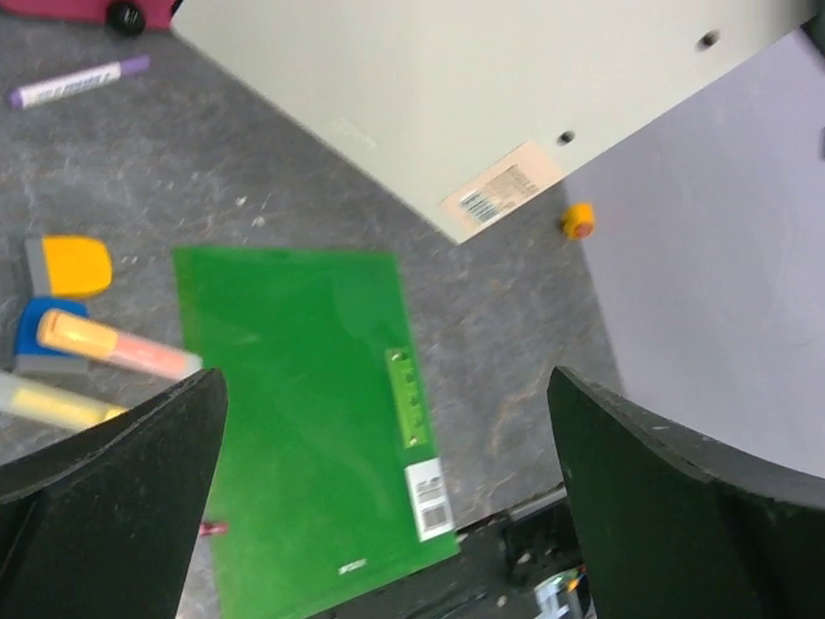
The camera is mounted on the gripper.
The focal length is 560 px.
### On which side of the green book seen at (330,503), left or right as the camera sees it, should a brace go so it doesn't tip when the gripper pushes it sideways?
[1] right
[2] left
[2] left

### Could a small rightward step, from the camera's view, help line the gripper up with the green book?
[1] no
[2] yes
[1] no

